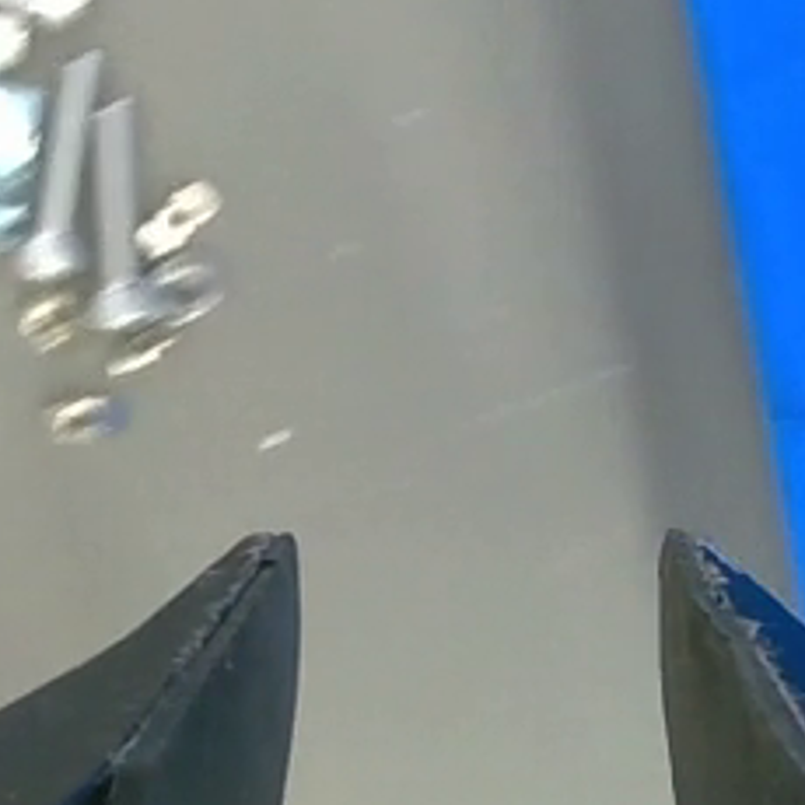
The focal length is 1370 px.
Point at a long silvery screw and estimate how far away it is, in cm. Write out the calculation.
Location: (47, 257)
Endpoints: (49, 280), (65, 67)
Apparent size = √((65 − 49)² + (280 − 67)²) = 214 px
Physical size ≈ 4.7 cm
Distance from the camera = focal length × physical size / apparent size = 1370 × 4.7 / 214 = 30.1 cm
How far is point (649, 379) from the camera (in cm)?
32.3
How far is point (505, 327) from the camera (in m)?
0.316
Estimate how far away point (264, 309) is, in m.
0.303
